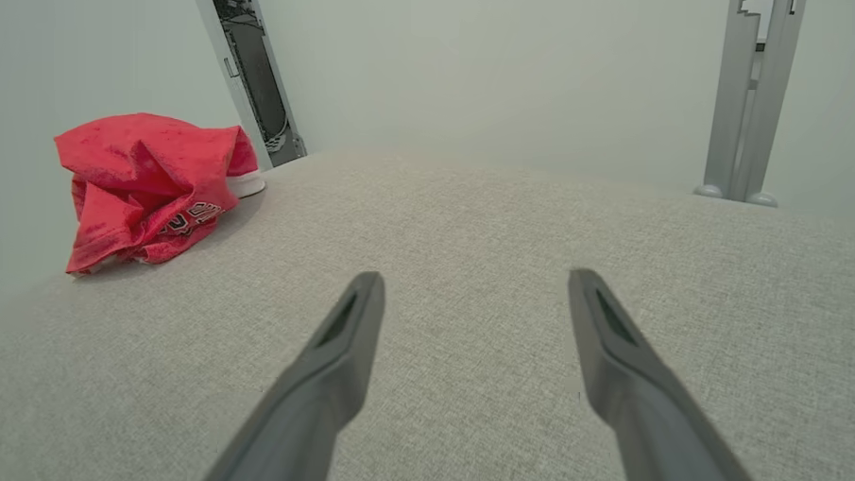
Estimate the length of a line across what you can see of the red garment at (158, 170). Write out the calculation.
Actual size ≈ 13.6 cm
Opposite edges: (153, 114), (166, 260)
Size in pixels = √((166 - 153)² + (260 - 114)²) = 147 px
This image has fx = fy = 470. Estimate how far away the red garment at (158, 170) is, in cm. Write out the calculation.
Depth = focal length · actual size / size in pixels = 470 · 13.6 / 147 = 43.5 cm
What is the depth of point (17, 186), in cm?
70.0
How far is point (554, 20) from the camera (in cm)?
70.0
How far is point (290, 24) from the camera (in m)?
1.056
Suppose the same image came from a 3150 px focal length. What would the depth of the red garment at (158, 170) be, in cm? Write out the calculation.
Depth = focal length · actual size / size in pixels = 3150 · 13.6 / 147 = 291.4 cm
